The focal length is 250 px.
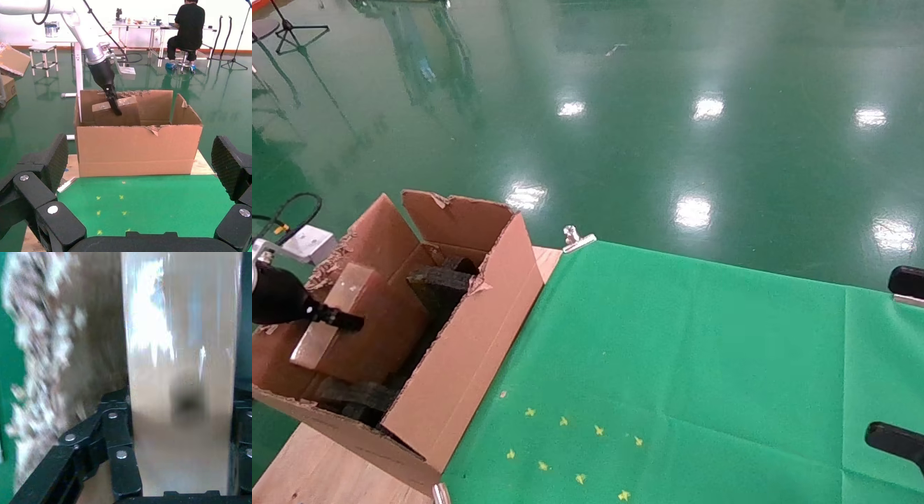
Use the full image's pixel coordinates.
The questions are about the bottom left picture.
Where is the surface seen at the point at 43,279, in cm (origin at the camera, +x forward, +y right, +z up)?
(15.2, -4.7, 5.7)

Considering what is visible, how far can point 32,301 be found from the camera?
0.509 ft

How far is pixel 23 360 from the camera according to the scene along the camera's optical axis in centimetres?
43.1

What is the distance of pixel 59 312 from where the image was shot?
15.7 cm

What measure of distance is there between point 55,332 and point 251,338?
26.5 centimetres

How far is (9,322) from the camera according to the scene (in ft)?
1.394

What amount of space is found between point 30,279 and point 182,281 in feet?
0.296

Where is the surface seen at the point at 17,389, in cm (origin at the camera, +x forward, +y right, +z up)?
(44.7, -18.1, -1.9)

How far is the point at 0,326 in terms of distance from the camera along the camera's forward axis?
43.1cm

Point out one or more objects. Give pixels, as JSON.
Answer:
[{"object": "cardboard box", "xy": [181, 353]}]

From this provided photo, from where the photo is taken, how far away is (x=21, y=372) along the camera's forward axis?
0.437m

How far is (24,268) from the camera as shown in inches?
6.00

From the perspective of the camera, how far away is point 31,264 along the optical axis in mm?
152
